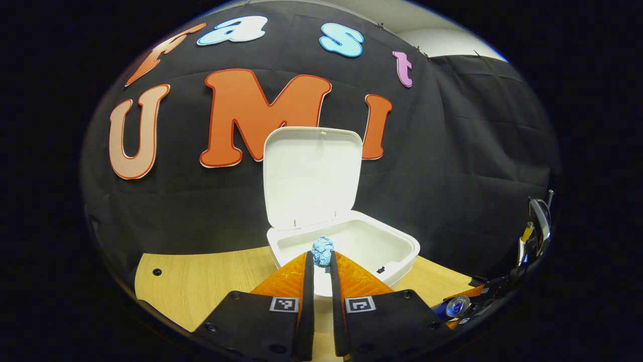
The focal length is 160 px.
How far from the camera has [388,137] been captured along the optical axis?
61.8 cm

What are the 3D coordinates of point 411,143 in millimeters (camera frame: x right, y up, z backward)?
(435, 218, -661)

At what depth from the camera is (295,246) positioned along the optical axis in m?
0.287

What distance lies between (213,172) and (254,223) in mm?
240

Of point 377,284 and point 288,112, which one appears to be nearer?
point 377,284

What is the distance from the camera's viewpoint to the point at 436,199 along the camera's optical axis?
56.9 centimetres

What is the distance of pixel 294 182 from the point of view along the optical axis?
26.8 centimetres

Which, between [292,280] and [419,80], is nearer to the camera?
[292,280]

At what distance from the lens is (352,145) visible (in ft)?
0.963

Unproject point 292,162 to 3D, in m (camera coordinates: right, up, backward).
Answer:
(-0.044, 0.039, -0.254)

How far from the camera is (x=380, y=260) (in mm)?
284

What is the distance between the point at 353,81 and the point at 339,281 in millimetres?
622

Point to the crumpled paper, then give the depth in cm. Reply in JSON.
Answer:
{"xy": [322, 250], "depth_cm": 13.2}

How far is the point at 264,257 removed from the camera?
0.532 meters

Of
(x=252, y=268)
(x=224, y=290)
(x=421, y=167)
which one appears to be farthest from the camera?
(x=421, y=167)

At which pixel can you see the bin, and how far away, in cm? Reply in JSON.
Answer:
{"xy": [346, 249], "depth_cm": 36.1}

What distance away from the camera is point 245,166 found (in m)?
0.412

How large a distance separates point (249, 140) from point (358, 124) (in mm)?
373

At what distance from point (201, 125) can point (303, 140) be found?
29.2cm
